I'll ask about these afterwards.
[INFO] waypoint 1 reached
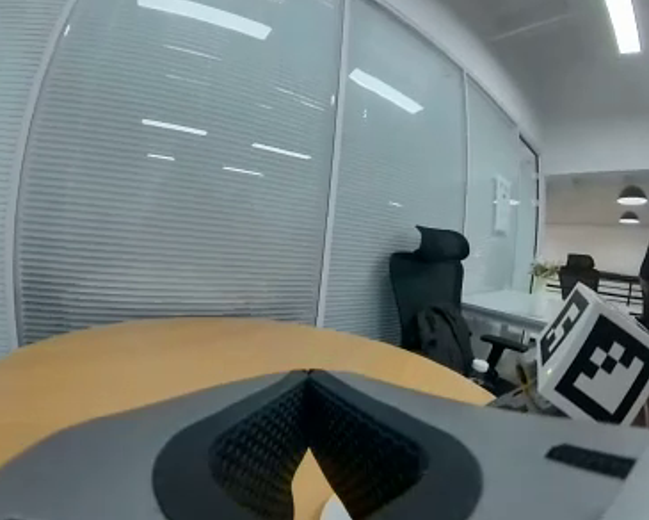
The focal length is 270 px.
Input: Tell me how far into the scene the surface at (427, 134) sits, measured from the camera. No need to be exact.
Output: 138 centimeters or so.
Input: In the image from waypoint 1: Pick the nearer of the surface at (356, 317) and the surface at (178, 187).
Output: It looks like the surface at (178, 187) is nearer.
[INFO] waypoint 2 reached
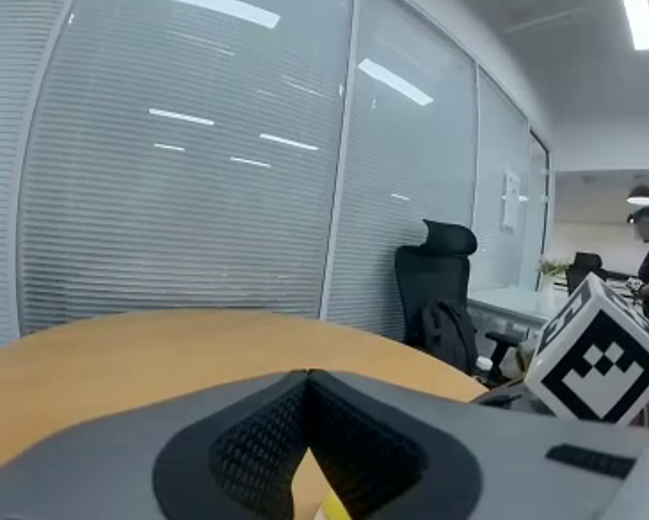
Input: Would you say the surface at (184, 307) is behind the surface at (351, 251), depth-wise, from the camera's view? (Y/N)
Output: N
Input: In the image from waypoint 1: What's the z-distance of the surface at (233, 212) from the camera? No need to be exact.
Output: Maybe 87 centimeters.
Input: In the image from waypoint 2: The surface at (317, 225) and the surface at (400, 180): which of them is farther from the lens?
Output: That would be the surface at (400, 180).
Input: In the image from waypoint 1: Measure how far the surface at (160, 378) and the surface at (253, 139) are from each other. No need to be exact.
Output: The distance is about 78 centimeters.
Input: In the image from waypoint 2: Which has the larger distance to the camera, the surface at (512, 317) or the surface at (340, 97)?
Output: It's the surface at (512, 317).
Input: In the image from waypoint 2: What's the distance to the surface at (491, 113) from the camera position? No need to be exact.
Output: I'd estimate 168 centimeters.
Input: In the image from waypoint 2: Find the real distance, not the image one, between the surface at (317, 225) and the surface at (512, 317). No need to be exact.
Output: I get 111 centimeters.
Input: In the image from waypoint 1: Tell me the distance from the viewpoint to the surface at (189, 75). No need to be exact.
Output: 71 centimeters.
